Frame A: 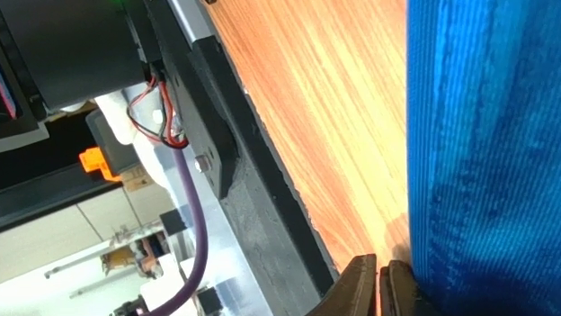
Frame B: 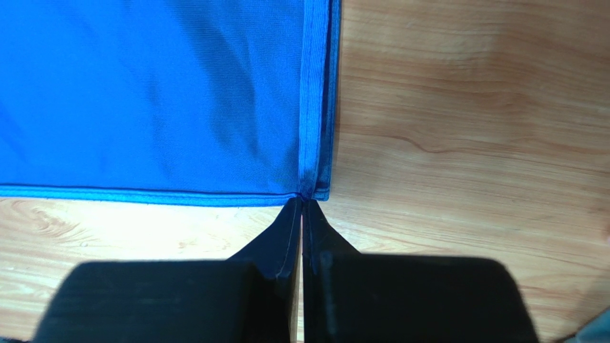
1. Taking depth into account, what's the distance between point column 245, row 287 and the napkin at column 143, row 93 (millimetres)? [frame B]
Approx. 131 mm
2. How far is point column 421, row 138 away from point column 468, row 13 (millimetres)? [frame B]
Approx. 51 mm
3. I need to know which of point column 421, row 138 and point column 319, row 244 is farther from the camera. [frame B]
Point column 421, row 138
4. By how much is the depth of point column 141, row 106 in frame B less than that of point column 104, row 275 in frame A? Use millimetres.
3908 mm
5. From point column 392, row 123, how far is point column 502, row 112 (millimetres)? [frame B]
Approx. 45 mm
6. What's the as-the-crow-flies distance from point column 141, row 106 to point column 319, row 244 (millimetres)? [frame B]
Approx. 109 mm
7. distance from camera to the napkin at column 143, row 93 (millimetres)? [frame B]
Approx. 140 mm
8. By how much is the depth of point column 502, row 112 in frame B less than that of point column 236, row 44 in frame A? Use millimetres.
85 mm
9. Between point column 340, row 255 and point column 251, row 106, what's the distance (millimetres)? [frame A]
Approx. 97 mm
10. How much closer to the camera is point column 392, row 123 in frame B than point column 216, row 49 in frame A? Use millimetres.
139 mm
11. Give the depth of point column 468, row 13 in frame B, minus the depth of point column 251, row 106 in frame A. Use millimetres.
-157 mm
